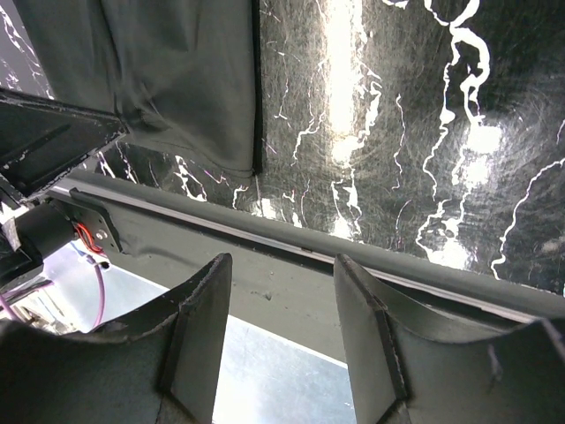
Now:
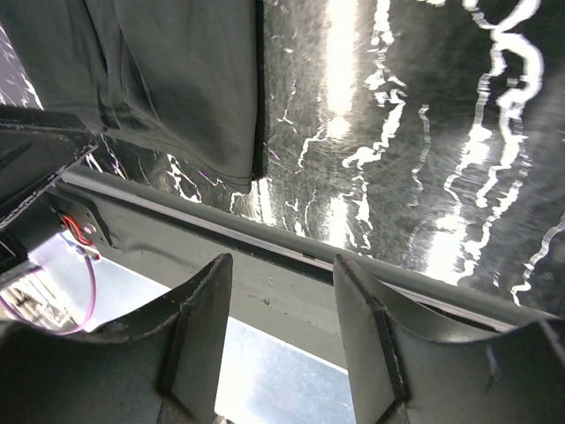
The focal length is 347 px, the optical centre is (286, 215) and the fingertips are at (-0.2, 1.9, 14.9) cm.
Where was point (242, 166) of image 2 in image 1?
[243, 161]
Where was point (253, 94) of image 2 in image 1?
[252, 93]
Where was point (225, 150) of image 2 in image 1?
[228, 146]
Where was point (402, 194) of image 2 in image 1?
[385, 178]
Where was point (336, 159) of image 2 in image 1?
[326, 149]
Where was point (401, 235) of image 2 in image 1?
[387, 218]
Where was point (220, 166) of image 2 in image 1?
[224, 161]
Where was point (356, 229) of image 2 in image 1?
[347, 215]
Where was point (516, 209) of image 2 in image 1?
[485, 184]
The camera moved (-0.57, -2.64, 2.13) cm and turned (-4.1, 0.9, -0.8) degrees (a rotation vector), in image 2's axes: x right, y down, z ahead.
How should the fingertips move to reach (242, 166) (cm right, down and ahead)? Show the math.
Same point in image 1: (243, 161)
Lens distortion: small
Without the rotation = (243, 161) rotated by (4.1, -0.9, 0.8) degrees = (238, 134)
Shift in y = 134 - 166 = -32 px
Pixels from centre = 134 - 215 = -81 px
Depth = (focal length * move down - pixels from centre * move ahead) / shift = (347 * (-2.64) - (-81) * 2.13) / (-32) = (-916.08 - (-172.53)) / (-32) = -743.55 / (-32) = 23.2 cm
Right of the camera = (x - centre x) * depth / focal length = (242 - 286) * 23.2 / 347 = -2.9 cm
Down from the camera = (y - centre y) * depth / focal length = (166 - 215) * 23.2 / 347 = -3.3 cm
Offset = (right, down, depth) - fingertips = (-2.9, -3.3, 23.2) - (-0.2, 1.9, 14.9) = (-2.7, -5.2, 8.3) cm
Is that point where the fingertips would close? no
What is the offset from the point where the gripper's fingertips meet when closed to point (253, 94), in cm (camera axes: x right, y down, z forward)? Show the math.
Same point in image 1: (252, 93)
Lens distortion: small
Without the rotation = (252, 93) rotated by (4.1, -0.9, 0.8) degrees = (247, 64)
Shift in y = 64 - 94 = -30 px
Pixels from centre = 64 - 215 = -151 px
Depth = (focal length * move down - pixels from centre * move ahead) / shift = (347 * (-2.64) - (-151) * 2.13) / (-30) = (-916.08 - (-321.63)) / (-30) = -594.45 / (-30) = 19.8 cm
Right of the camera = (x - centre x) * depth / focal length = (253 - 286) * 19.8 / 347 = -1.9 cm
Down from the camera = (y - centre y) * depth / focal length = (94 - 215) * 19.8 / 347 = -6.9 cm
Offset = (right, down, depth) - fingertips = (-1.9, -6.9, 19.8) - (-0.2, 1.9, 14.9) = (-1.7, -8.8, 4.9) cm
Is that point where the fingertips would close? no
